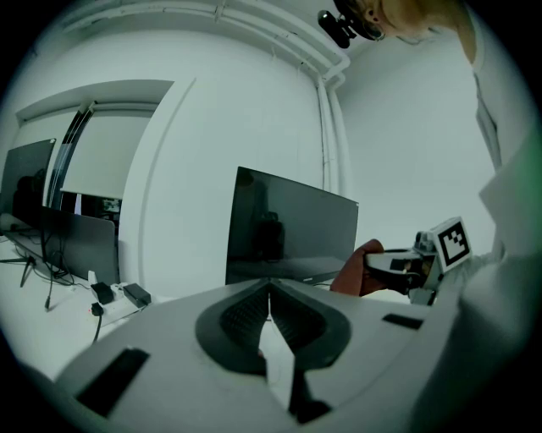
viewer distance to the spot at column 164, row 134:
41.5 cm
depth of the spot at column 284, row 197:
40.9 cm
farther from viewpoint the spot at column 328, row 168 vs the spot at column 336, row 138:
The spot at column 336, row 138
